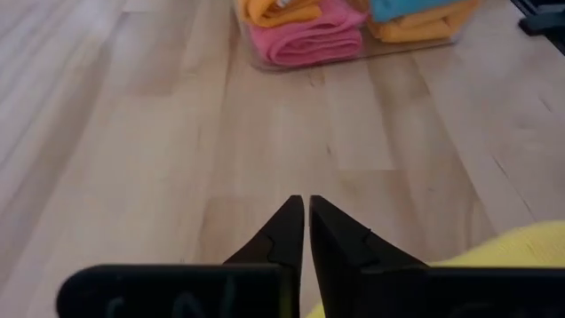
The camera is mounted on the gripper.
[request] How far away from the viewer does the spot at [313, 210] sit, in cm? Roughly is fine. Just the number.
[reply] 9
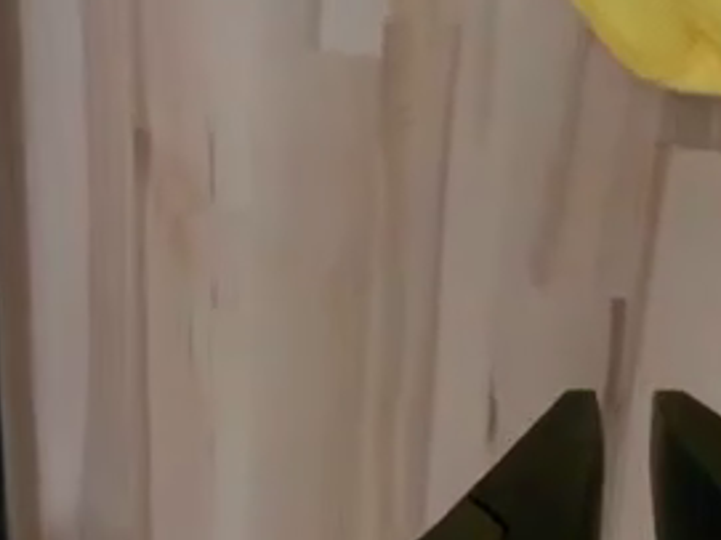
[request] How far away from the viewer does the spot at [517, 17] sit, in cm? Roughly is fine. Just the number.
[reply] 27
